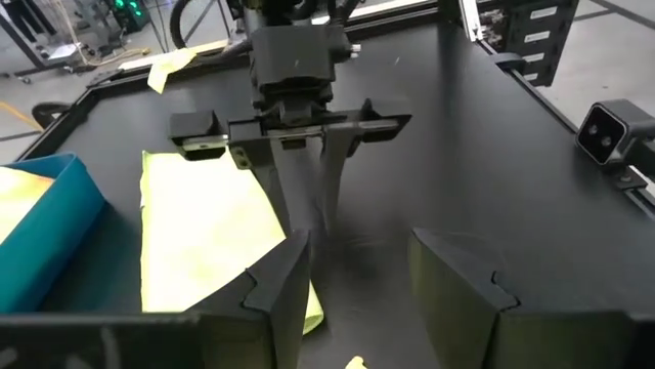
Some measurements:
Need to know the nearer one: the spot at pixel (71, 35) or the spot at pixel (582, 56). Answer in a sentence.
From the camera's viewpoint, the closer of the spot at pixel (71, 35) and the spot at pixel (582, 56) is the spot at pixel (582, 56).
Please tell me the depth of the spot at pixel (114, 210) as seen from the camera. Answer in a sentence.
Along the camera's viewing axis, the spot at pixel (114, 210) is 399mm out.
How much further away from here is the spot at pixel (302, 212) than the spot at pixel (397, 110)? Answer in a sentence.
The distance from the camera to the spot at pixel (302, 212) exceeds that to the spot at pixel (397, 110) by 89mm.
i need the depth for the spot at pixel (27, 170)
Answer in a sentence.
The spot at pixel (27, 170) lies at roughly 393mm from the camera.
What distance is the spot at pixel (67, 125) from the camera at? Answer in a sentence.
From the lens, the spot at pixel (67, 125) is about 590mm away.
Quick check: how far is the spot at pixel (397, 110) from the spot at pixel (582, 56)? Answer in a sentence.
From the spot at pixel (397, 110) to the spot at pixel (582, 56) it is 2394mm.
